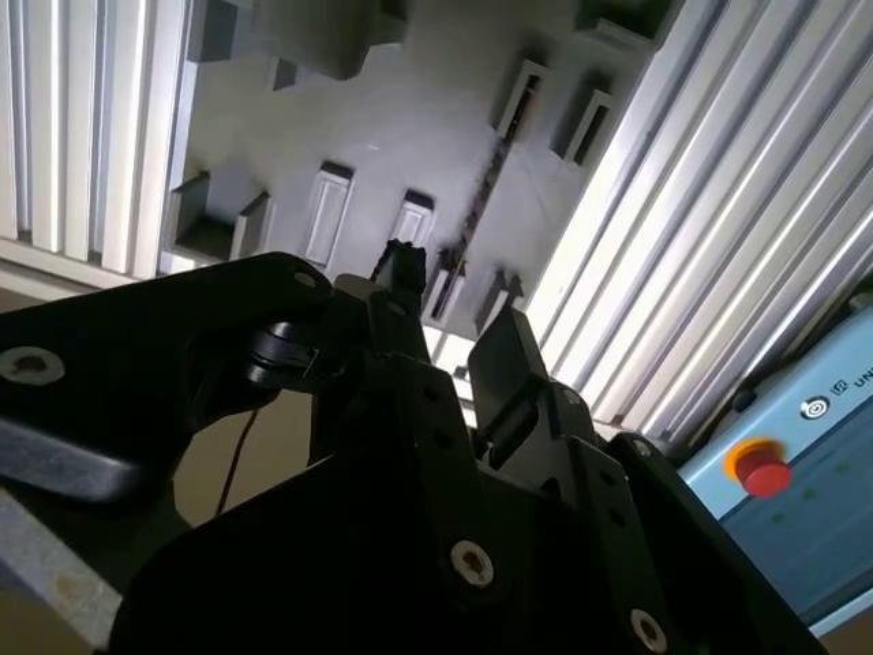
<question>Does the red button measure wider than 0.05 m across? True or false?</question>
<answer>False.</answer>
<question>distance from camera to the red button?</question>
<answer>Approximately 0.32 m.</answer>
